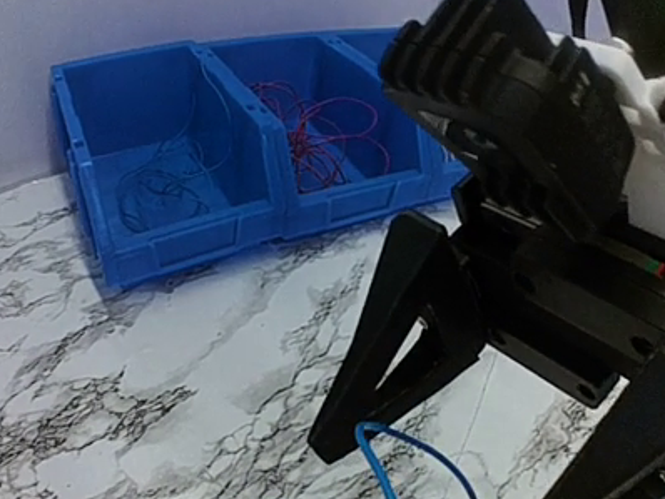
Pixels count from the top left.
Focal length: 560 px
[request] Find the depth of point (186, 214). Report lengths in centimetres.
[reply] around 51.4 cm
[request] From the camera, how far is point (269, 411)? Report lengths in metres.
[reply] around 0.372 m
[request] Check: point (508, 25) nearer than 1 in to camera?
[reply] no
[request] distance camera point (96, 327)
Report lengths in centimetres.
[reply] around 40.9 cm
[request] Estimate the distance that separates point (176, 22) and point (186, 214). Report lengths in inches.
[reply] around 8.8 in
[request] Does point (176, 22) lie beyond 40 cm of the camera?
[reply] yes
